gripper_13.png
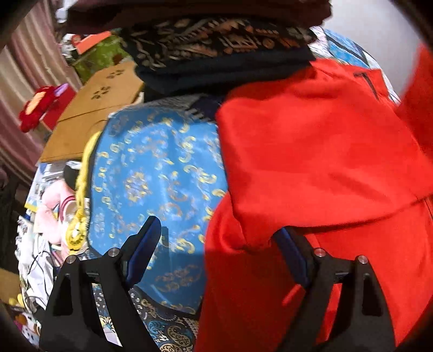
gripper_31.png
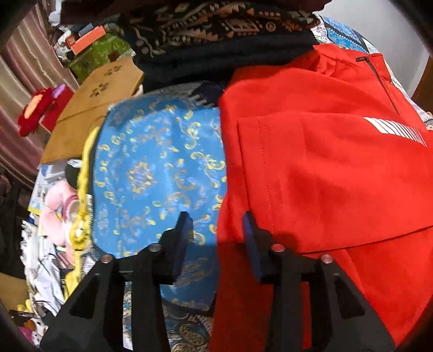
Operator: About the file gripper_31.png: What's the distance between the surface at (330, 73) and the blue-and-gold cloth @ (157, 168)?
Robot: 0.268 m
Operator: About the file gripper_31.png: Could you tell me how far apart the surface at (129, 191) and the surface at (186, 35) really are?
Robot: 0.164 m
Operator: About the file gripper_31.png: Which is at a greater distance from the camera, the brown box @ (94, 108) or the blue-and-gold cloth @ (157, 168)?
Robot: the brown box
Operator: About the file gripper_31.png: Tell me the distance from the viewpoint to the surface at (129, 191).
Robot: 0.140 m
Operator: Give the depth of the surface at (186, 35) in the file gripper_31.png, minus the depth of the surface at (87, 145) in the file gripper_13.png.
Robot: -0.072 m
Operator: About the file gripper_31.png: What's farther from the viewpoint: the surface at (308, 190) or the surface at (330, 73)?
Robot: the surface at (330, 73)
